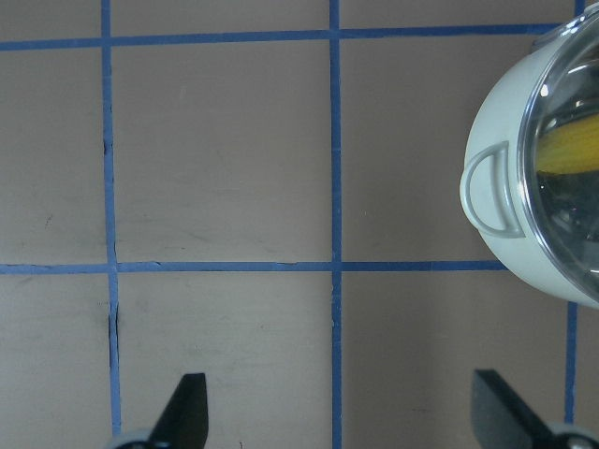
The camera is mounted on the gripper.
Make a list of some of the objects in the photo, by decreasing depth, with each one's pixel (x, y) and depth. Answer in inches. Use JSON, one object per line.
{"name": "clear glass lid", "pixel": [559, 141], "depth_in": 13.9}
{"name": "yellow corn", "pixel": [573, 147], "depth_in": 13.7}
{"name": "white pot", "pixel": [501, 186], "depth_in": 12.8}

